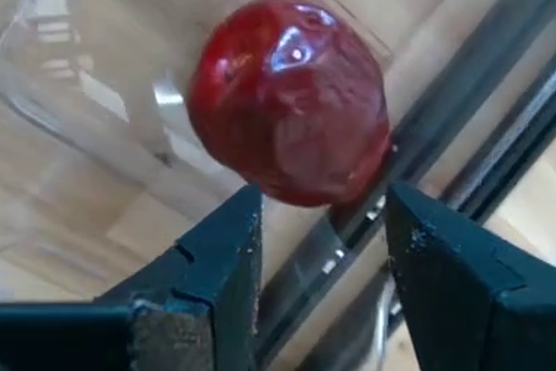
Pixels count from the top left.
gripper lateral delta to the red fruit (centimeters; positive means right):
-0.8
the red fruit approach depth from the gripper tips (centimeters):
5.3
